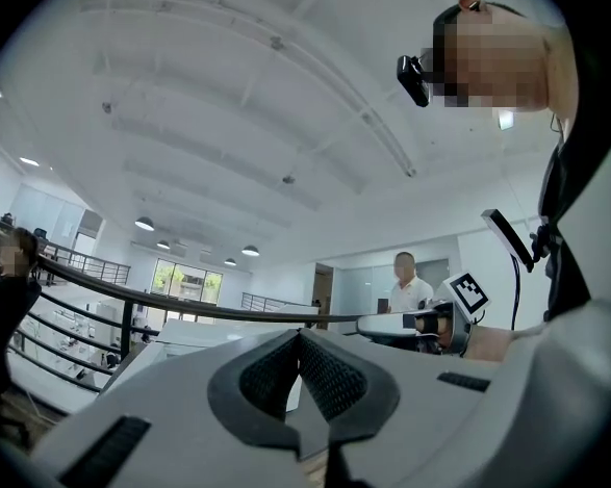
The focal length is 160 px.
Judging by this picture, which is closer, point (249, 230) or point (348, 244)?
point (348, 244)

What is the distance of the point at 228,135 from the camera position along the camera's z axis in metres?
2.675

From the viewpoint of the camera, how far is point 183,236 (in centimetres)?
602.4

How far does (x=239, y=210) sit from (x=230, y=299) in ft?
14.055

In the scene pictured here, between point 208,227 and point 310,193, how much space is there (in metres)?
4.621

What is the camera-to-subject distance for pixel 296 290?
5.215 meters

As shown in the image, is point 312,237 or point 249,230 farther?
point 249,230

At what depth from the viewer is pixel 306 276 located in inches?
200.78

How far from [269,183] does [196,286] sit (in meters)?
5.800

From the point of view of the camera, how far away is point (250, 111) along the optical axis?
214.8 centimetres

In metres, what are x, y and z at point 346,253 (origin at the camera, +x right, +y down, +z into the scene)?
(0.977, 0.223, 3.715)

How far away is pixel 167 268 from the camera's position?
5.635 m

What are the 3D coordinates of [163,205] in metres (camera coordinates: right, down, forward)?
(-4.993, -1.419, 4.345)

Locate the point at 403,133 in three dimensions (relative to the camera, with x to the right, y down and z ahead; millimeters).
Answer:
(1626, -1839, 2085)

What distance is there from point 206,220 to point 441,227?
684.8 centimetres

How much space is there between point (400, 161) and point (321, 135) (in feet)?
5.065

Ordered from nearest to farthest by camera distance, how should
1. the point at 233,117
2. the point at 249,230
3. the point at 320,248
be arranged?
the point at 233,117 → the point at 320,248 → the point at 249,230

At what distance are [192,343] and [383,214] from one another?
3608 mm

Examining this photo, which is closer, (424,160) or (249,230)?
(424,160)

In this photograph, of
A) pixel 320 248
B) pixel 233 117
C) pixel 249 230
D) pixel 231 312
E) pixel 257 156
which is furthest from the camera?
pixel 249 230

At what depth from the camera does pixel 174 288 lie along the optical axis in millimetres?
5607

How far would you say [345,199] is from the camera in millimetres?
4107

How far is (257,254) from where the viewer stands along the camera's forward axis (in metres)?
5.069
